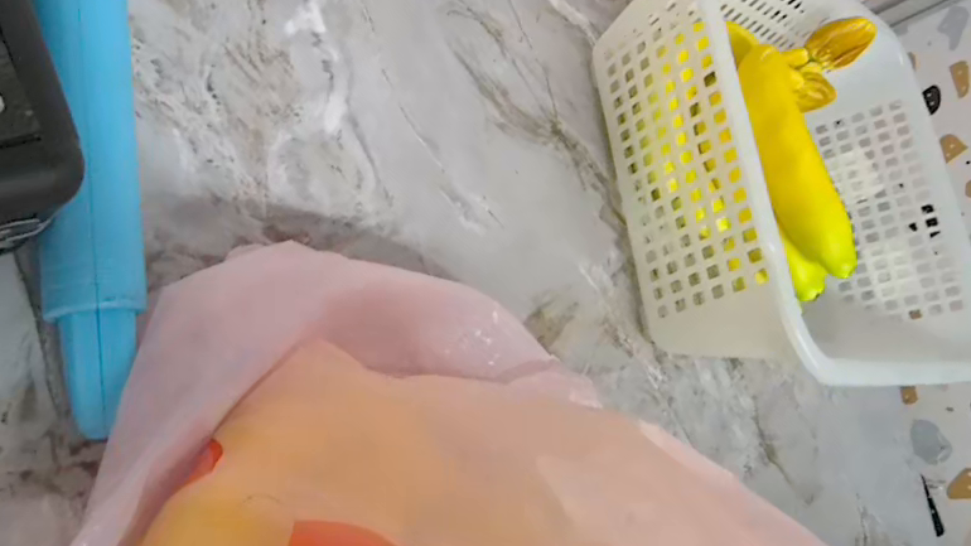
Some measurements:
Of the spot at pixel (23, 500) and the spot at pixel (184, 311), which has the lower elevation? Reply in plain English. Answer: The spot at pixel (23, 500) is lower.
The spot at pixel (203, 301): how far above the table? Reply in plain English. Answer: Its height is 29 millimeters.
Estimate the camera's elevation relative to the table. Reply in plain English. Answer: It's 275 millimeters up.
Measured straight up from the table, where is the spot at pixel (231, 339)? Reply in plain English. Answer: It's 39 millimeters up.
